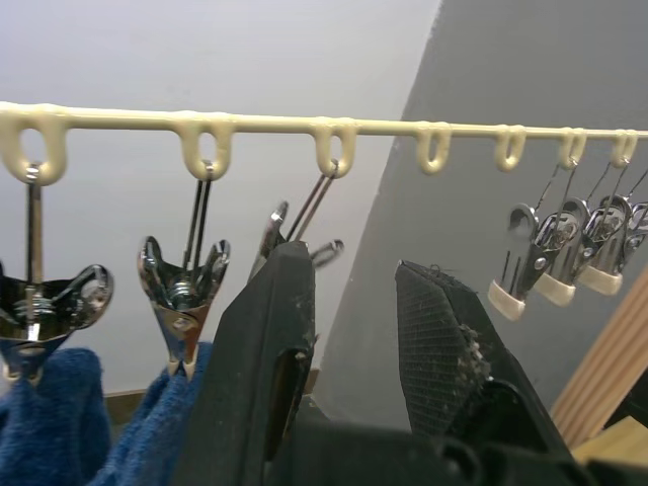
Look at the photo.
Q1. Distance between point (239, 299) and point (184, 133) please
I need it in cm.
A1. 6.7 cm

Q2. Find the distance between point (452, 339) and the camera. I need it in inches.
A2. 2.8 in

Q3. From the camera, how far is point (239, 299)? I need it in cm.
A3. 7.6 cm

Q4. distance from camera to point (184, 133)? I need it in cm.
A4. 12.0 cm

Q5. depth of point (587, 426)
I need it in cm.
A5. 47.4 cm

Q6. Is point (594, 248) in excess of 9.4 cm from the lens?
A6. yes

